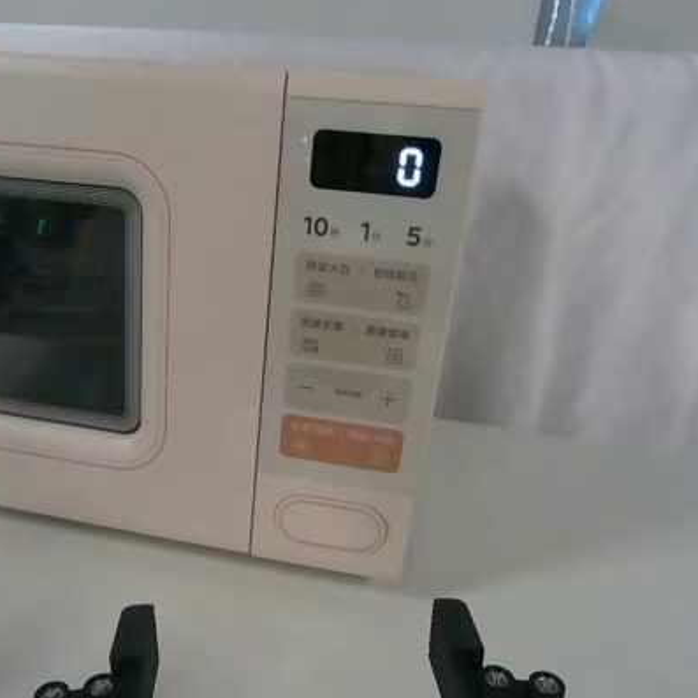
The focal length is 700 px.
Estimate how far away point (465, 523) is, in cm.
44.1
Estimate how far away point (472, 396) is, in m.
0.665
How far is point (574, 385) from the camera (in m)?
0.639
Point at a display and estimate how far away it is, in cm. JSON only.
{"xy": [380, 164], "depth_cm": 28.7}
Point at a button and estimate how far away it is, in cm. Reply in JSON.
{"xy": [319, 521], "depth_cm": 35.5}
